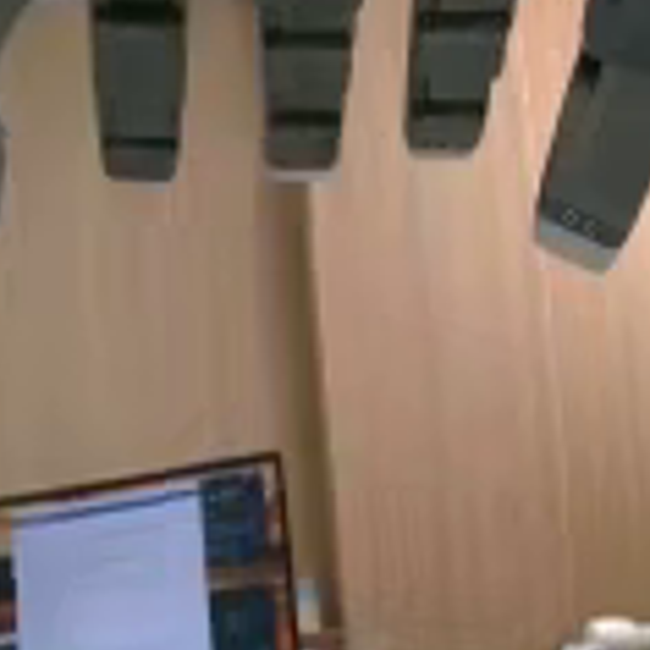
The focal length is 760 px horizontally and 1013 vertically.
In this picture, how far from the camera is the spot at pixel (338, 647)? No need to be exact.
221 cm, roughly.
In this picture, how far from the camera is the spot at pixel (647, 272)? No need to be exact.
290 cm, roughly.
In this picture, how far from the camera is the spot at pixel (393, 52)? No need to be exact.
282 cm, roughly.
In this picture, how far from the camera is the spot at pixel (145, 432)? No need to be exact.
257 cm, roughly.
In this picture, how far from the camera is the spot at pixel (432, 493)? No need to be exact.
256 cm, roughly.
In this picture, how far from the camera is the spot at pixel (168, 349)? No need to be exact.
263 cm, roughly.
